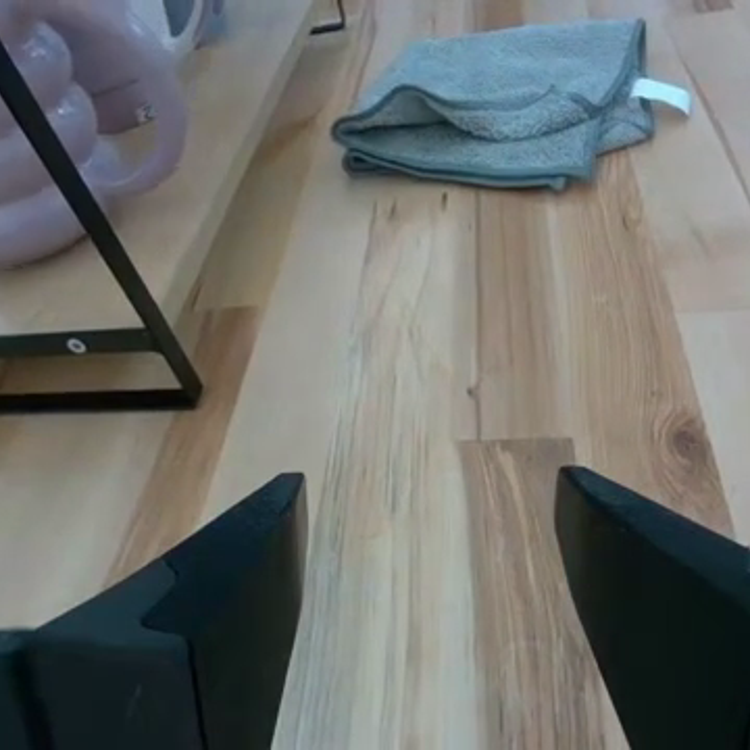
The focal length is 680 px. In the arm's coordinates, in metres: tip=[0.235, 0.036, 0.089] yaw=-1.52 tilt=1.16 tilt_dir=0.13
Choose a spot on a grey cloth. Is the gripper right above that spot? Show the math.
Grey cloth: pixel (494, 111)
Where the gripper would land: (476, 726)
Error right in the image ≈ 0.047 m
Error up in the image ≈ 0.295 m
Image right, in the arm's axes = (cos(yaw), sin(yaw)) = (cos(-1.52), sin(-1.52)) = (0.051, -0.999)
Image up, in the arm's axes = (-sin(yaw), cos(yaw)) = (0.999, 0.051)
Move = error right * image right + error up * image up = 0.047 * (0.051, -0.999) + 0.295 * (0.999, 0.051) = (0.297, -0.032) m
Goal = tip + move = (0.235, 0.036) + (0.297, -0.032) = (0.532, 0.004) m
Distance to move = sqrt(0.297^2 + (-0.032)^2) = 0.299 m
Lined up (within 0.02 m)? 0.299 >= 0.02, so no
